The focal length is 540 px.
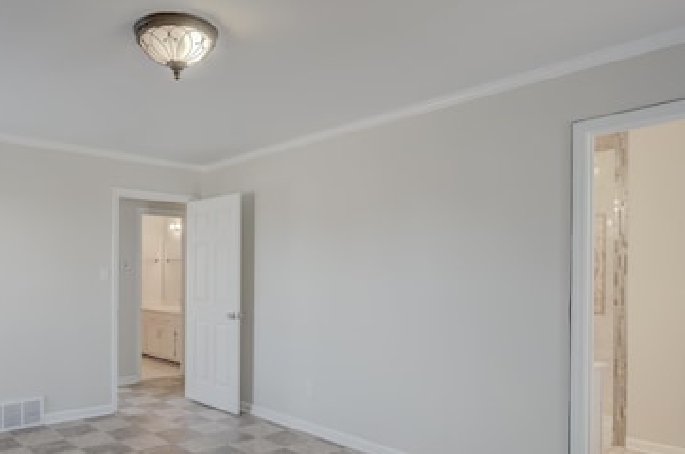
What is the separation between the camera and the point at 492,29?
2.89 meters

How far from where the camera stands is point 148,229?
28.6 feet

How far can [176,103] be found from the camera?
145 inches

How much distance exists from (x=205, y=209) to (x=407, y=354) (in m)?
2.61

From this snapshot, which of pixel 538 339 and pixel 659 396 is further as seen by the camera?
pixel 659 396

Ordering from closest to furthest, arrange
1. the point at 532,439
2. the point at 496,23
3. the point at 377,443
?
the point at 496,23
the point at 532,439
the point at 377,443

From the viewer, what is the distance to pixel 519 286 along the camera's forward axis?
3472 mm

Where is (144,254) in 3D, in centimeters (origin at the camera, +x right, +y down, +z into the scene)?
(-339, 47, 872)

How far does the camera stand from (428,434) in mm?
3790

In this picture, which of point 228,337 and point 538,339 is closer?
point 538,339

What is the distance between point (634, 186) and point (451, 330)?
7.60 ft

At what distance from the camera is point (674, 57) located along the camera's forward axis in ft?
10.1

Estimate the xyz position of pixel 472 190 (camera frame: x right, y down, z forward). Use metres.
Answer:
(0.80, -0.22, 3.74)

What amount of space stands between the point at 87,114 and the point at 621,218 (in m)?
4.45

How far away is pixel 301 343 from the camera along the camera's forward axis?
4.68 m

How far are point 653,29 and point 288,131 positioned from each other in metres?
2.49

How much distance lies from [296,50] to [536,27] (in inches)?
46.1

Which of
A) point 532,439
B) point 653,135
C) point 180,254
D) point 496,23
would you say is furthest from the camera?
point 180,254

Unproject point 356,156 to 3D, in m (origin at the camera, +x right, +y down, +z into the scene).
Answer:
(0.08, -0.55, 4.42)

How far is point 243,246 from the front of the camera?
207 inches

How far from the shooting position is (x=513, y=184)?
3551 millimetres

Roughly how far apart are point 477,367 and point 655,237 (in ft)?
7.29
